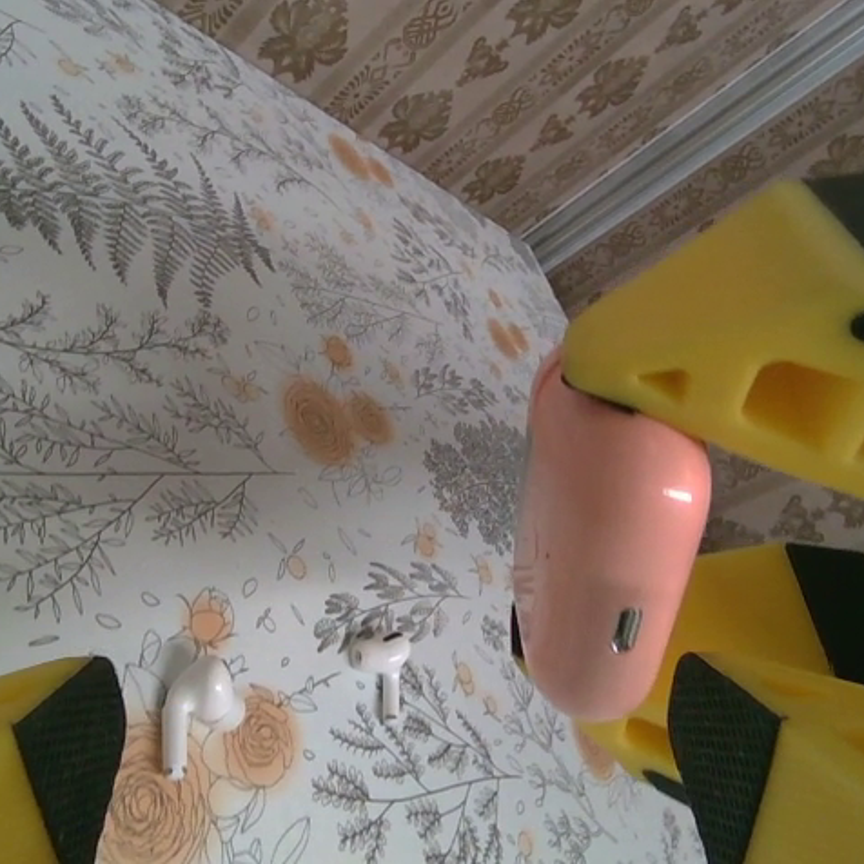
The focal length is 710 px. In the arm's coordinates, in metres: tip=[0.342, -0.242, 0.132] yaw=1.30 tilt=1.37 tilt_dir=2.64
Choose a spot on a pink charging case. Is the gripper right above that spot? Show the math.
Pink charging case: pixel (605, 538)
Spot straight below the gripper: left of the image
Gap right in the image ≈ 0.006 m
Gap up in the image ≈ 0.011 m
Image right, in the arm's axes = (cos(yaw), sin(yaw)) = (cos(1.30), sin(1.30)) = (0.267, 0.964)
Image up, in the arm's axes = (-sin(yaw), cos(yaw)) = (-0.964, 0.267)
Move = gap right · image right + gap up · image up = 0.006 · (0.267, 0.964) + 0.011 · (-0.964, 0.267) = (-0.009, 0.009) m
New position = tip + move = (0.342, -0.242) + (-0.009, 0.009) = (0.333, -0.233) m
Distance to move = √((-0.009)² + 0.009²) = 0.013 m
Lined up (within 0.02 m)? 0.013 < 0.02, so yes
